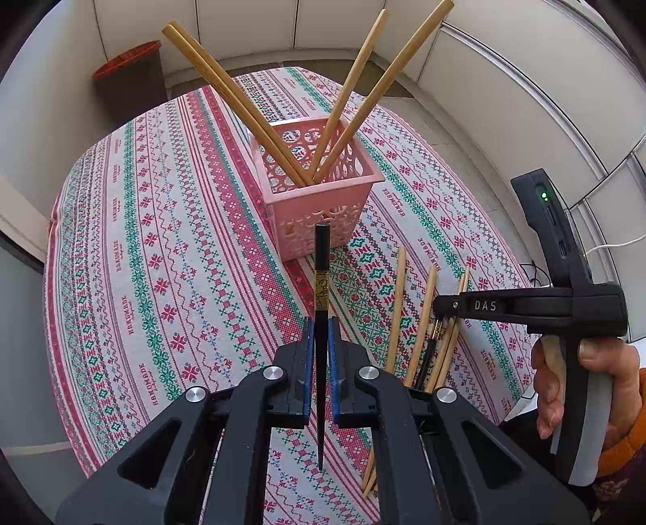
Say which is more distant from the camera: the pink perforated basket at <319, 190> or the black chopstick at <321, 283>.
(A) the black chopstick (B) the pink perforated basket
(B)
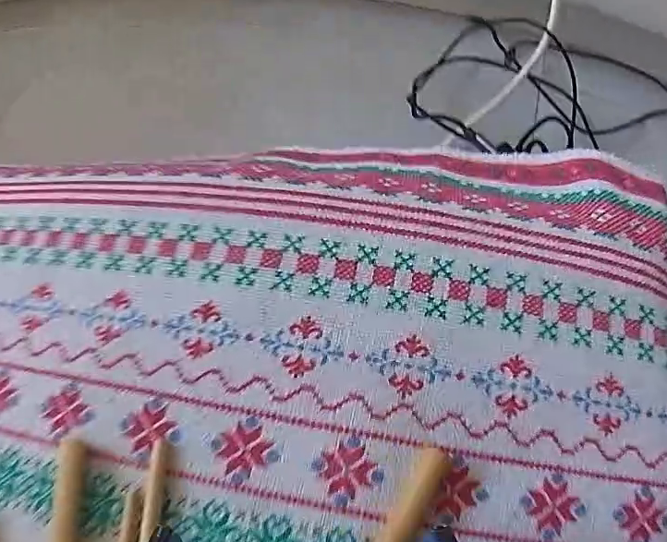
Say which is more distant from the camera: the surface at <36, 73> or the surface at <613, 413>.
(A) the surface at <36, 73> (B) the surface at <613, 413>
(A)
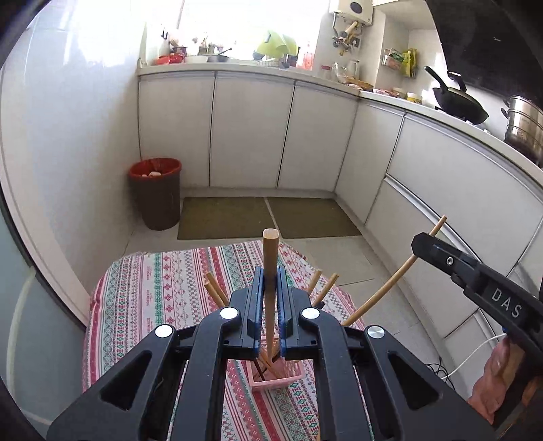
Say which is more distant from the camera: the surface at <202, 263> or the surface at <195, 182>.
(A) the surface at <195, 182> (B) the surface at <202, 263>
(A)
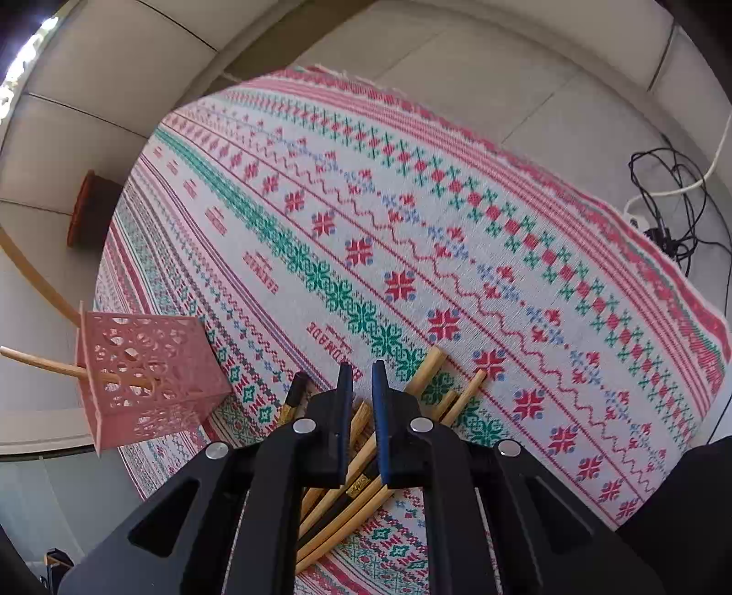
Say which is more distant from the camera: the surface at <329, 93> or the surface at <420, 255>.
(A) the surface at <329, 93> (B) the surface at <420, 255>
(A)
